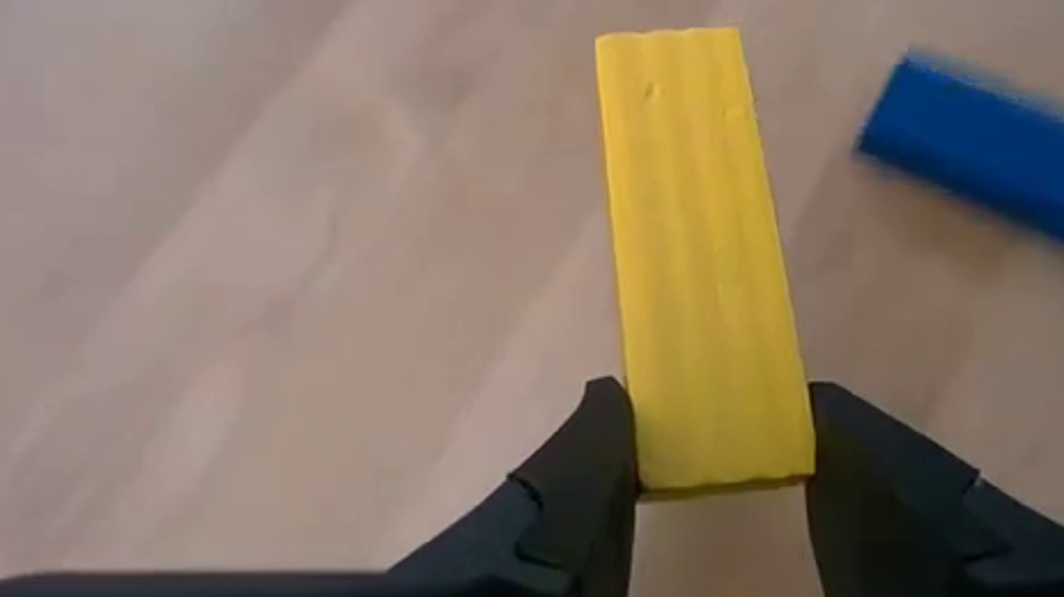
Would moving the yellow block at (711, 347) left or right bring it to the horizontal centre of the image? Left.
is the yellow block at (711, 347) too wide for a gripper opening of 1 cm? Yes.
